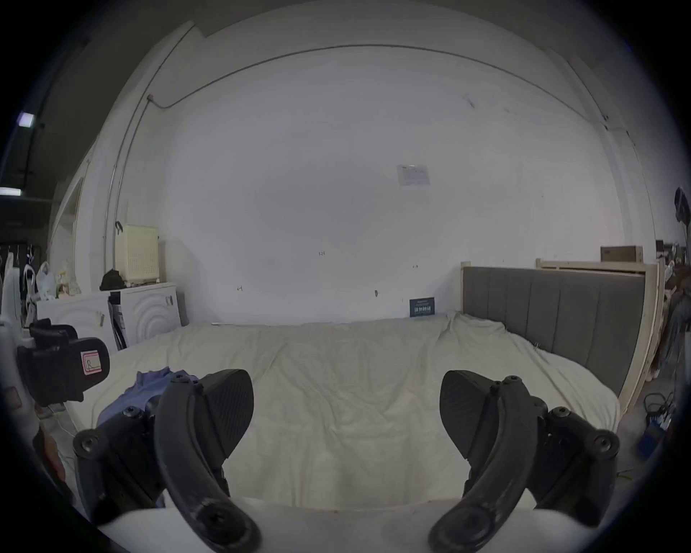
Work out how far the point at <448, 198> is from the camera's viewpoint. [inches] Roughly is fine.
Looks like 49 inches.
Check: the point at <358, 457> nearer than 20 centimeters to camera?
no
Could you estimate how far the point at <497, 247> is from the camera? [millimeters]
1243 millimeters, roughly.
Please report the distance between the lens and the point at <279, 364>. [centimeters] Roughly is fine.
It's about 70 centimeters away.
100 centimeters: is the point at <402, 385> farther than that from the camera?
no
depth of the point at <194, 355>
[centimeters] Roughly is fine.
It's roughly 73 centimeters from the lens.
